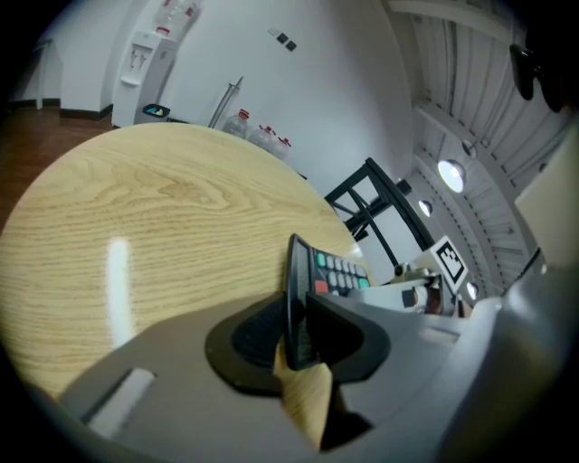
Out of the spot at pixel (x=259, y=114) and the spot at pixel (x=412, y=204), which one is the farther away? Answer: The spot at pixel (x=412, y=204).
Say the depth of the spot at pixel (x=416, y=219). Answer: 1.8 ft.
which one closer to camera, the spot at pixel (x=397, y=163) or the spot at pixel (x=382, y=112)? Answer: The spot at pixel (x=382, y=112).
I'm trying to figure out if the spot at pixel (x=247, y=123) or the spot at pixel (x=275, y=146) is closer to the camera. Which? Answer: The spot at pixel (x=247, y=123).
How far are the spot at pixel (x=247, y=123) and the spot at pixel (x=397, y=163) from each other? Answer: 13.4 ft.
